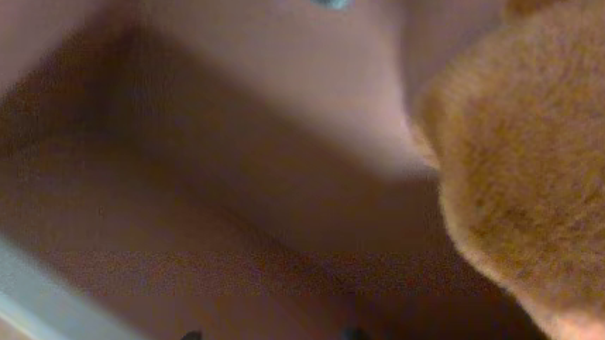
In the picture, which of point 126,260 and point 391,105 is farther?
point 391,105

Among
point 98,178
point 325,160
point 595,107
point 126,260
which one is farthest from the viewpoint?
point 325,160

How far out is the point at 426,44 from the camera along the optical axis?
0.14 m

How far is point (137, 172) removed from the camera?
0.16m

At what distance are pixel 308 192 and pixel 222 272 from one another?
4.6 cm

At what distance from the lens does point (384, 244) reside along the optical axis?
0.561ft

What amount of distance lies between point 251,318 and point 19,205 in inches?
2.81

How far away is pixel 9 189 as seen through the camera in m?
0.12

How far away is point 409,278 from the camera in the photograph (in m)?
0.17

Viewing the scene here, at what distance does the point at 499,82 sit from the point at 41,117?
12.6 centimetres

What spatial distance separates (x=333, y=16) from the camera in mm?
146

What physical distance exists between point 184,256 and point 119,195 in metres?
0.03

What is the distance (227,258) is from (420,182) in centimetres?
7.0

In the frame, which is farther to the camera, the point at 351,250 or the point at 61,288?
the point at 351,250

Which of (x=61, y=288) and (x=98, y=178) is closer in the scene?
(x=61, y=288)

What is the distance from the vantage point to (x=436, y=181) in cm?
16.0

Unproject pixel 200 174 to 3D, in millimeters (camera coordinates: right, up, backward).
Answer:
(-39, -2, -172)

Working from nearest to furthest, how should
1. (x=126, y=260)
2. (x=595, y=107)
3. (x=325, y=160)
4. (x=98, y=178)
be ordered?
(x=595, y=107)
(x=126, y=260)
(x=98, y=178)
(x=325, y=160)

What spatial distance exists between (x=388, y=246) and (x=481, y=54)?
0.09 meters

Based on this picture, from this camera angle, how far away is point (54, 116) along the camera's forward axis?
0.14 m

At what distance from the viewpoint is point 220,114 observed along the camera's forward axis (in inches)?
6.43

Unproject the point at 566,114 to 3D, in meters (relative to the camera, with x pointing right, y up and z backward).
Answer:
(0.048, 0.010, -0.088)

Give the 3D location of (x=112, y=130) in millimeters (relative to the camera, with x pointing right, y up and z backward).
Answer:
(-72, 15, -168)
